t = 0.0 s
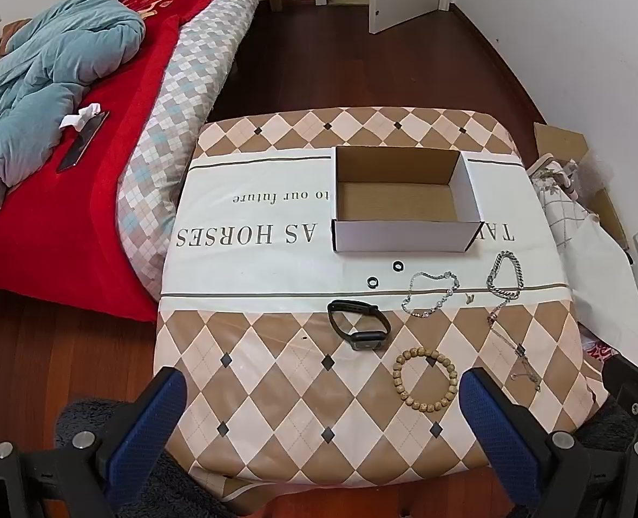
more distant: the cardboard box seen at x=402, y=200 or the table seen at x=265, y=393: The cardboard box.
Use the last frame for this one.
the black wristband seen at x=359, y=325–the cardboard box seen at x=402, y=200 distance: 19.1 centimeters.
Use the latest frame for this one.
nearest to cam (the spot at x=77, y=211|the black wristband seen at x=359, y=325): The black wristband seen at x=359, y=325.
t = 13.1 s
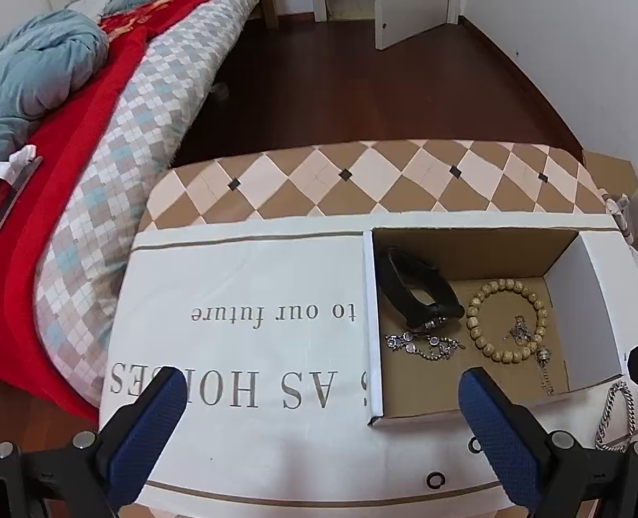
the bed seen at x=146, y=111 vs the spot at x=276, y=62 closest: The bed seen at x=146, y=111.
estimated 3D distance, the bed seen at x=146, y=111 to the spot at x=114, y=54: 30.9 centimeters.
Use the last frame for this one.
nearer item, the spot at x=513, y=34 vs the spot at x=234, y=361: The spot at x=234, y=361.
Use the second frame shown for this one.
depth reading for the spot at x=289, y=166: 35.8 centimeters.
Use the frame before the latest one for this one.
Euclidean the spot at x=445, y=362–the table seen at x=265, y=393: 21.0 centimeters.
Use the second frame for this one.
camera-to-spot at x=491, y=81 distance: 125.7 centimeters.
